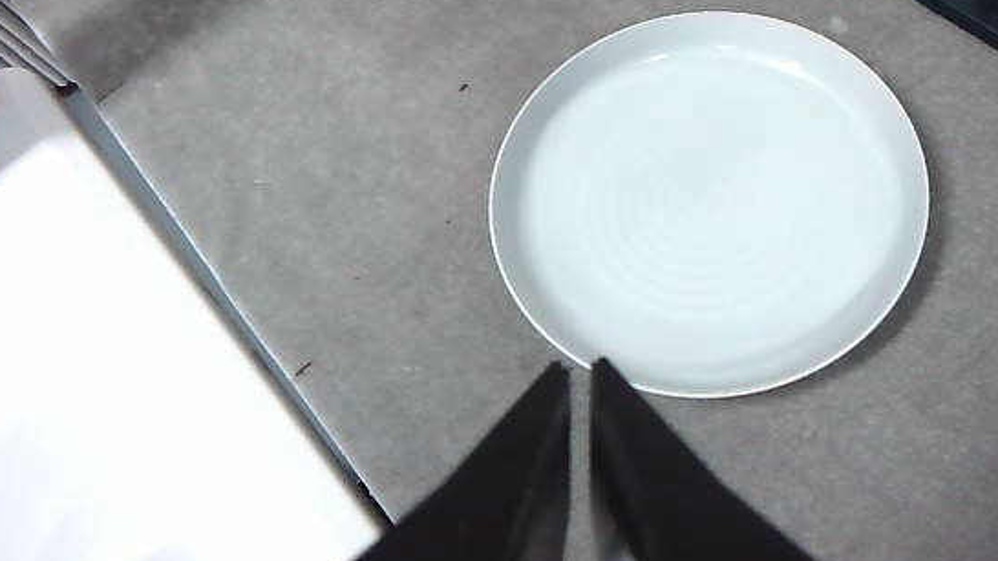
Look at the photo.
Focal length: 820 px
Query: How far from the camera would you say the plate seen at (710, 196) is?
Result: 36.7 centimeters.
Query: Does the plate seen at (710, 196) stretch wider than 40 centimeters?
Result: No.
